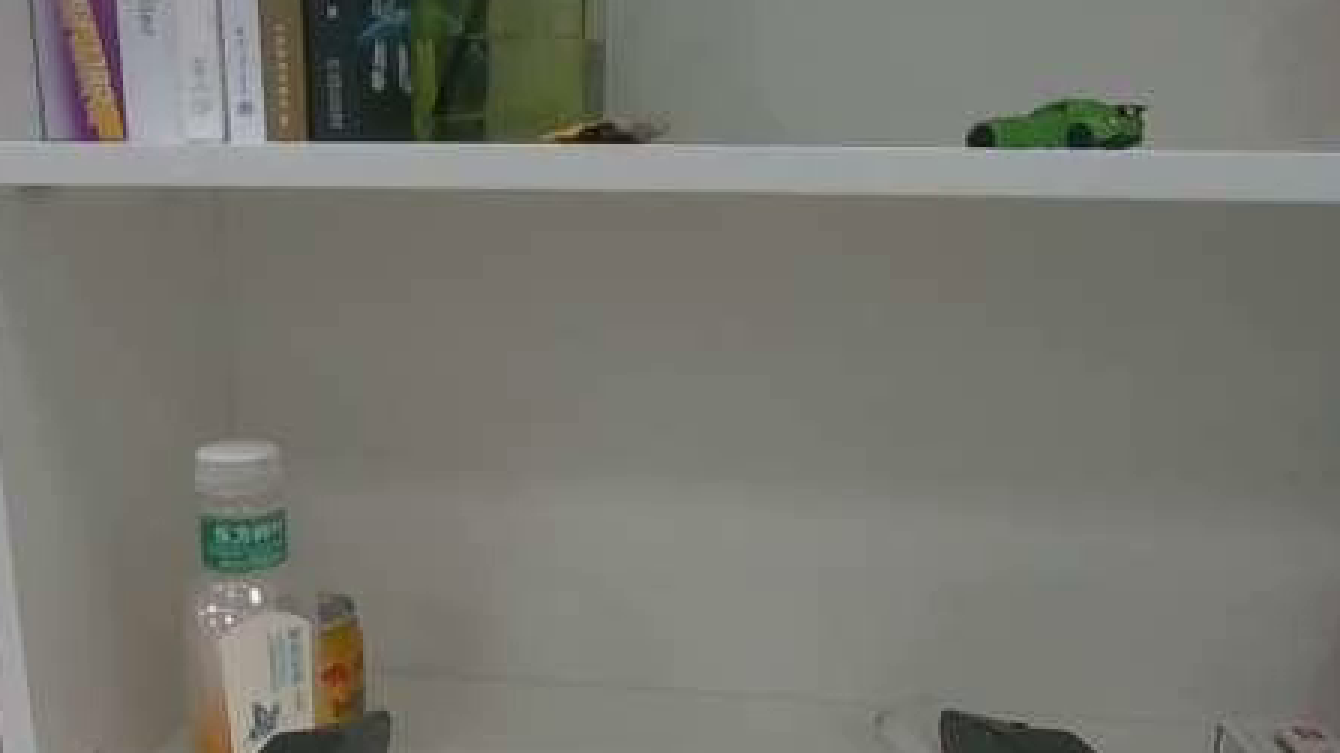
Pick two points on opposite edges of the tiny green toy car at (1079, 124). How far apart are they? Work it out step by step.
Physical span ≈ 7.4 cm
Endpoints: (978, 124), (1143, 124)
Span in pixels = 1143 − 978 = 165 px
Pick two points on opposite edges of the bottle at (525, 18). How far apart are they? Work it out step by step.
Physical span ≈ 9.2 cm
Endpoints: (415, 18), (601, 18)
Span in pixels = 601 − 415 = 186 px
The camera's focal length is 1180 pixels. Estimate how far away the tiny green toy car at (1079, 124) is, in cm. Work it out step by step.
Distance = focal length × physical span / span in pixels = 1180 × 7.4 / 165 = 52.9 cm
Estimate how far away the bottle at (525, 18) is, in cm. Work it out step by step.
Distance = focal length × physical span / span in pixels = 1180 × 9.2 / 186 = 58.4 cm
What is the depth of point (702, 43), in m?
0.680
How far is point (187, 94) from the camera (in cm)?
54.1
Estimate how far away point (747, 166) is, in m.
0.460
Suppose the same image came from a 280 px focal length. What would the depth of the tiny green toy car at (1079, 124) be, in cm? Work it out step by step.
Distance = focal length × physical span / span in pixels = 280 × 7.4 / 165 = 12.6 cm
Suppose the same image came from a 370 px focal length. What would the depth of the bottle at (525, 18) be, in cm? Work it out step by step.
Distance = focal length × physical span / span in pixels = 370 × 9.2 / 186 = 18.3 cm
